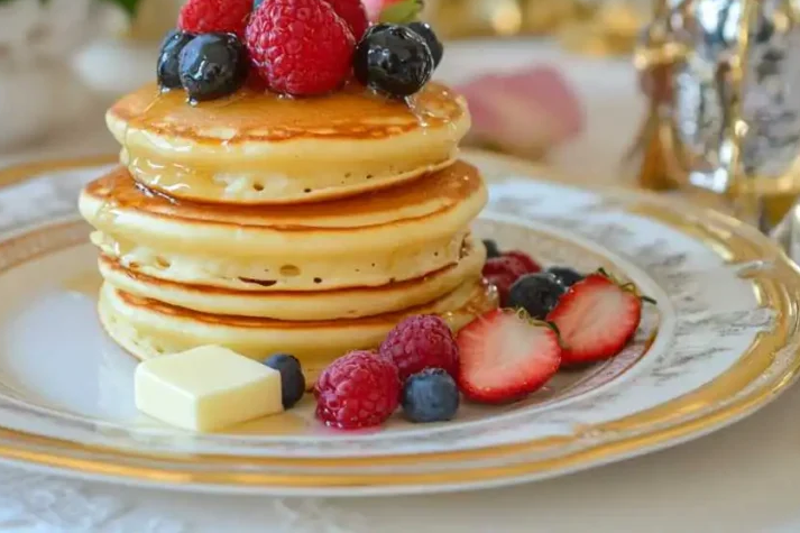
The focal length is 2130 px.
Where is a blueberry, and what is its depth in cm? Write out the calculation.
Pixel: (393, 60)
Opposite edges: (355, 49), (433, 71)
Size in the image = sqrt((433 - 355)^2 + (71 - 49)^2) = 81 px
Actual size: about 2.0 cm
Depth = focal length * actual size / size in the image = 2130 * 2.0 / 81 = 52.6 cm
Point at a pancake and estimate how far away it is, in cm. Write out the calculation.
Pixel: (286, 235)
Opposite edges: (93, 238), (468, 224)
Size in the image = sqrt((468 - 93)^2 + (238 - 224)^2) = 375 px
Actual size: about 9.3 cm
Depth = focal length * actual size / size in the image = 2130 * 9.3 / 375 = 52.8 cm
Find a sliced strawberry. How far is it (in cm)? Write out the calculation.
Pixel: (505, 356)
Opposite edges: (458, 371), (557, 340)
Size in the image = sqrt((557 - 458)^2 + (371 - 340)^2) = 104 px
Actual size: about 2.4 cm
Depth = focal length * actual size / size in the image = 2130 * 2.4 / 104 = 49.2 cm
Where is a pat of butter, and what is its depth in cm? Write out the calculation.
Pixel: (207, 388)
Opposite edges: (136, 387), (282, 391)
Size in the image = sqrt((282 - 136)^2 + (391 - 387)^2) = 146 px
Actual size: about 3.3 cm
Depth = focal length * actual size / size in the image = 2130 * 3.3 / 146 = 48.1 cm
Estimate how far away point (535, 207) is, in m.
0.632
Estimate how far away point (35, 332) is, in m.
0.553
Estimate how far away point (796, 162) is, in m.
0.654
